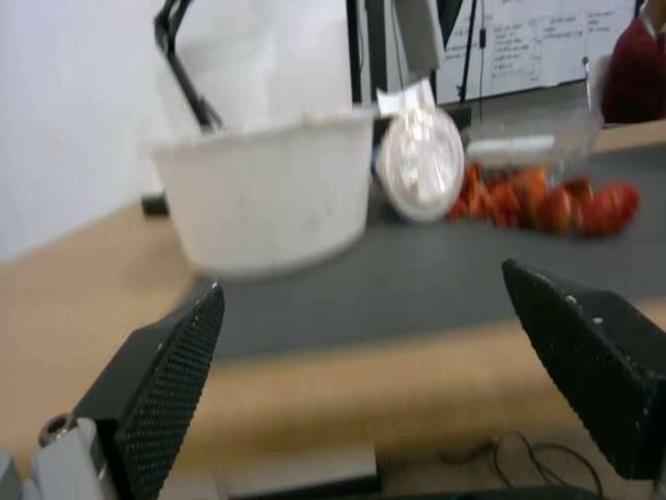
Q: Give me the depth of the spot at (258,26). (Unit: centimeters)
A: Roughly 70 cm.
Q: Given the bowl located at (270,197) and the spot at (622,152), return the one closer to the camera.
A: The bowl located at (270,197).
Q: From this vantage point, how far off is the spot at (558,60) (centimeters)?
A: Roughly 237 cm.
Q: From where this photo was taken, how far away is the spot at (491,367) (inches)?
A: Roughly 6 in.
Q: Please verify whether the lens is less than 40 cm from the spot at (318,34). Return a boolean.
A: False
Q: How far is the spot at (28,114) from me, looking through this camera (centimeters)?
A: Roughly 72 cm.
